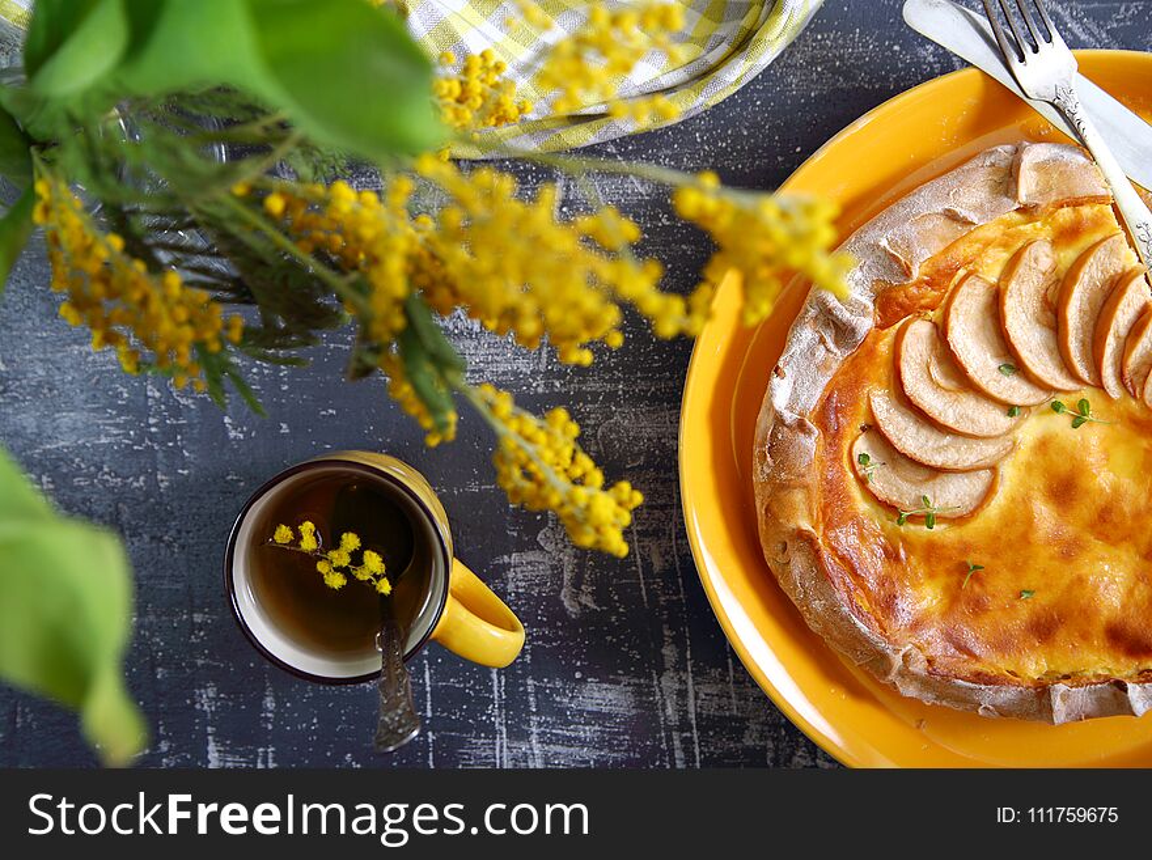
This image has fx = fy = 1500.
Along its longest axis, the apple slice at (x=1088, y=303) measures 2.2 inches.
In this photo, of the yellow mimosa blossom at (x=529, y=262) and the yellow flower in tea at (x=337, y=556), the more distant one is the yellow flower in tea.
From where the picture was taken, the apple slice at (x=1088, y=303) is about 23.4 inches away.
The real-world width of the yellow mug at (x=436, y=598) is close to 3.4 inches.
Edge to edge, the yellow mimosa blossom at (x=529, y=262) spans 1.6 inches.
